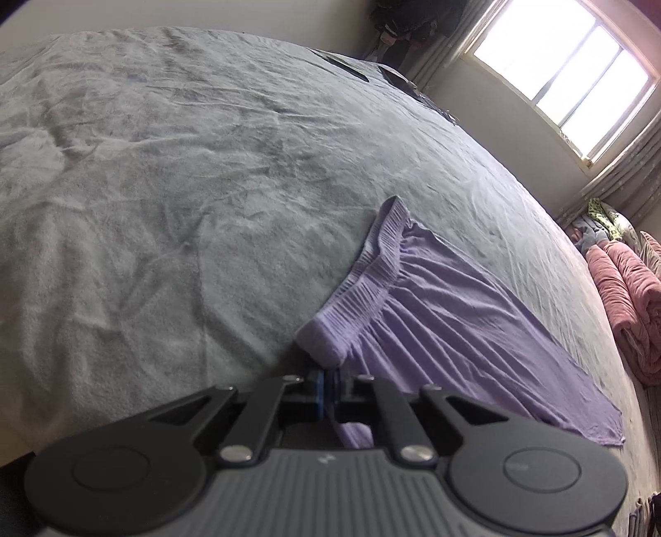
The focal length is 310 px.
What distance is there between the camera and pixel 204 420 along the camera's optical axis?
7.1 centimetres

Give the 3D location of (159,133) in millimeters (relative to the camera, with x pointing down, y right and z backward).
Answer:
(-141, -149, -221)

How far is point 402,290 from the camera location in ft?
0.748

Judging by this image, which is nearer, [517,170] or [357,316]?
[357,316]

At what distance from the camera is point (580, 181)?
5.727 feet

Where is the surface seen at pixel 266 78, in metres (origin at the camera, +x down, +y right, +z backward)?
(-0.356, -0.099, -0.422)

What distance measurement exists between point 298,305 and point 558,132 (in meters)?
2.761

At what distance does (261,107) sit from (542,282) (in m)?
0.559

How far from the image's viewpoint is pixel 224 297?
0.535 ft

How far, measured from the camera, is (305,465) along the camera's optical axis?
57 millimetres

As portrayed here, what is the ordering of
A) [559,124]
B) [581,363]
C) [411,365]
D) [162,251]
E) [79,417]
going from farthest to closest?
1. [559,124]
2. [581,363]
3. [411,365]
4. [162,251]
5. [79,417]

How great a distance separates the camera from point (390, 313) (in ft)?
0.697

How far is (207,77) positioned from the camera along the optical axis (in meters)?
0.332

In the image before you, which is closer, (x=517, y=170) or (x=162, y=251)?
(x=162, y=251)

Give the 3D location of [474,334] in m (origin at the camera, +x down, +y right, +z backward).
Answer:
(0.038, 0.131, -0.248)

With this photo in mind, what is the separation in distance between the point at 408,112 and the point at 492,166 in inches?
18.44

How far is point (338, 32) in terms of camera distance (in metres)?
1.618

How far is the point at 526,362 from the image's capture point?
279 mm

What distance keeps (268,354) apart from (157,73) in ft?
1.310

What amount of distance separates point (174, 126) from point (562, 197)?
2.722 meters

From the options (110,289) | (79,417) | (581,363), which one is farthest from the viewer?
(581,363)

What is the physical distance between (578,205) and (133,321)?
106.41 inches

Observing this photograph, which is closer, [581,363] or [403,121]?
[581,363]
